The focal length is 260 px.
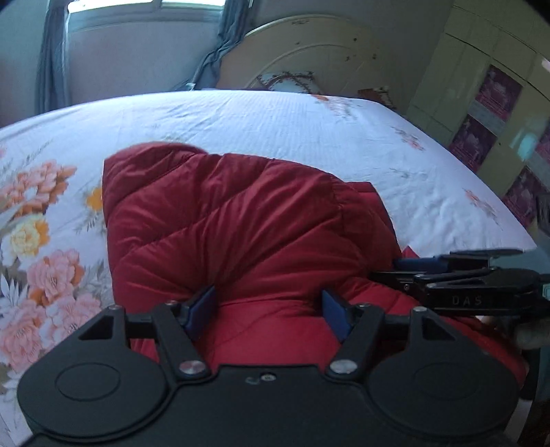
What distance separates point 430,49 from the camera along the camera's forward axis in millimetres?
1655

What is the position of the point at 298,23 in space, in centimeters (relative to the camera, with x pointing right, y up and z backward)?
(17.7, 123.1, -111.5)

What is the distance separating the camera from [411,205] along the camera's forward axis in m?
0.35

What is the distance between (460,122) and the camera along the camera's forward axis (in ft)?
5.91

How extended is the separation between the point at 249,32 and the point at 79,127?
3.924ft

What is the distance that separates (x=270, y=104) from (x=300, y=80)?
3.493ft

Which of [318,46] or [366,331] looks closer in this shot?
[366,331]

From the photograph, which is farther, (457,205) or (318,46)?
(318,46)

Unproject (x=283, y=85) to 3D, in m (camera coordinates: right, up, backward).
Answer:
(0.087, 0.854, -1.299)

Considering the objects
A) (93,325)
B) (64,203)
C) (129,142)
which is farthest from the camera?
(129,142)

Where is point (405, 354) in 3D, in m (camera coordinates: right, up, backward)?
(0.039, -0.034, -0.060)

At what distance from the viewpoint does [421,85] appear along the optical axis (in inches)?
78.23

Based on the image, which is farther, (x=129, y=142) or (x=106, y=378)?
(x=129, y=142)

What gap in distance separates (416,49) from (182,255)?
2655 mm

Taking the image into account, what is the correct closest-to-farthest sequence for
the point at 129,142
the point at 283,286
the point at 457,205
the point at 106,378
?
the point at 106,378
the point at 283,286
the point at 129,142
the point at 457,205

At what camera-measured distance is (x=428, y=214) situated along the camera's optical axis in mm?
351

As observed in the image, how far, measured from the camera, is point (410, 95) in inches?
80.90

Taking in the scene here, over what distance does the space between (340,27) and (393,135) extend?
1294mm

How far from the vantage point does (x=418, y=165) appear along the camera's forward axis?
0.48 metres

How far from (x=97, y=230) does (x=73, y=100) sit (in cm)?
126.1

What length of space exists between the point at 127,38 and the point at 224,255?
4.419 ft

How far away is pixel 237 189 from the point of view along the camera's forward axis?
180 mm

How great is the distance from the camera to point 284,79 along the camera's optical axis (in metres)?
1.30
